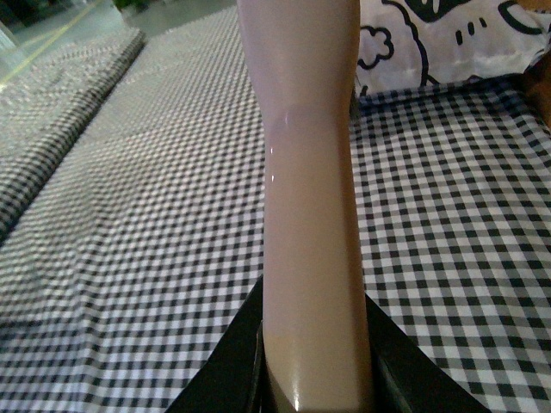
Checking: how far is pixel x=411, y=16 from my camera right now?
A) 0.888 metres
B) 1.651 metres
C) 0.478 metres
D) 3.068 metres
C
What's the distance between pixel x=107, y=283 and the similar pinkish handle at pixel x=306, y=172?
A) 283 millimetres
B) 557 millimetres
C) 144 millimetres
B
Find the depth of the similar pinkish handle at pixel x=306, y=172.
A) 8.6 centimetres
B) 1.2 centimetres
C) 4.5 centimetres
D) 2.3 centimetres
A
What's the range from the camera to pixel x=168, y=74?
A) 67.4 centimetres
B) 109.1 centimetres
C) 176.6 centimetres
B
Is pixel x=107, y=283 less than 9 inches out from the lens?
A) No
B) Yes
A
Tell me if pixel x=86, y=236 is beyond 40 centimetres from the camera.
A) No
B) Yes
B
